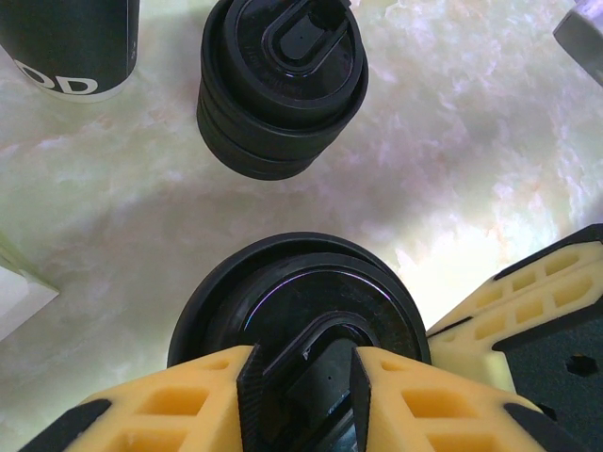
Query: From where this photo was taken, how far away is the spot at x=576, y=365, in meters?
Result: 0.087 meters.
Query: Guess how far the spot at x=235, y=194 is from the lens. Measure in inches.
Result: It's 9.4 inches away.
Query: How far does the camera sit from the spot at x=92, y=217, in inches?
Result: It's roughly 8.2 inches from the lens.
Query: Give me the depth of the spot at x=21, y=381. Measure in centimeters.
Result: Somewhere near 17.9 centimeters.
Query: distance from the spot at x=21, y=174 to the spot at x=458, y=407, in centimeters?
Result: 23.5 centimeters
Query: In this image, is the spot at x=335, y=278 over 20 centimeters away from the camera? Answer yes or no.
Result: no
